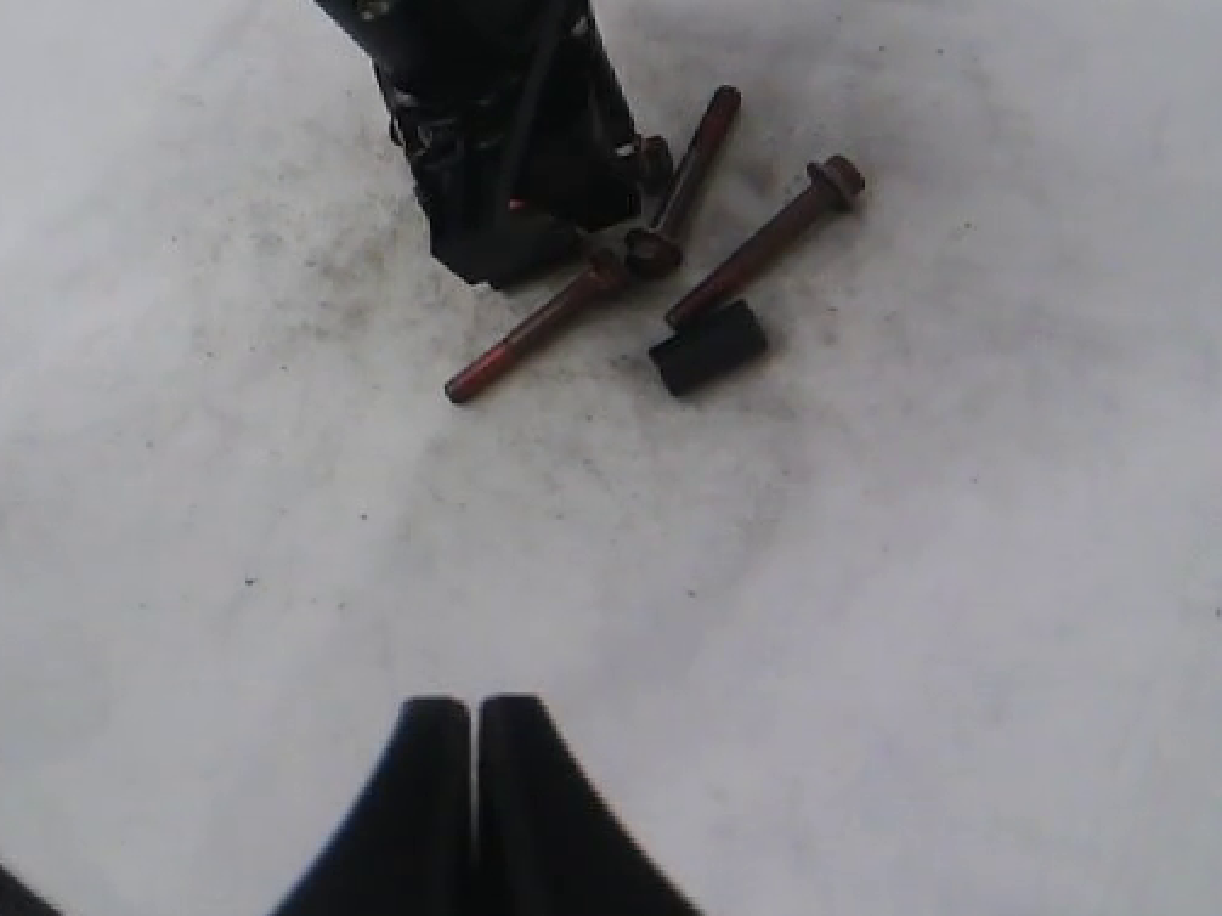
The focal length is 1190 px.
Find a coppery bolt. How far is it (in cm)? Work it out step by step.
Position in the image: (836, 188)
Opposite edges: (707, 310), (851, 166)
Size in pixels = sqrt((851 - 707)^2 + (310 - 166)^2) = 204 px
Physical size ≈ 6.3 cm
Distance from the camera = focal length * physical size / size in pixels = 1190 * 6.3 / 204 = 36.8 cm
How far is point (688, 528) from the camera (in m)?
0.37
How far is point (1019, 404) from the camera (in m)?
0.35
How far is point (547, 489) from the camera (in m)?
0.39
